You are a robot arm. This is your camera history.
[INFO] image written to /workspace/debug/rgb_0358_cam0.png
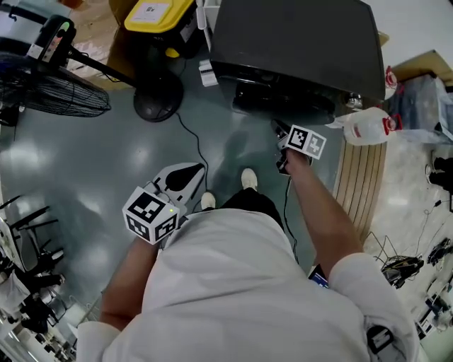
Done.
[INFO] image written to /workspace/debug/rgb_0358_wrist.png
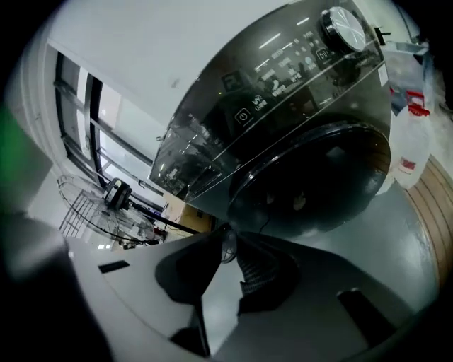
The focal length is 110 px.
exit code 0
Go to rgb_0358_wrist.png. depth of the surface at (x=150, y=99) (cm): 66
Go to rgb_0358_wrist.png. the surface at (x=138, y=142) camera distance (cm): 132
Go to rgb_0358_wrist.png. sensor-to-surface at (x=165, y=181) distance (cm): 25
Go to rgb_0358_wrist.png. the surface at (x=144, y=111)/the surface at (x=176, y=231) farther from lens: surface at (x=176, y=231)
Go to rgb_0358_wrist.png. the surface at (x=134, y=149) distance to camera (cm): 137
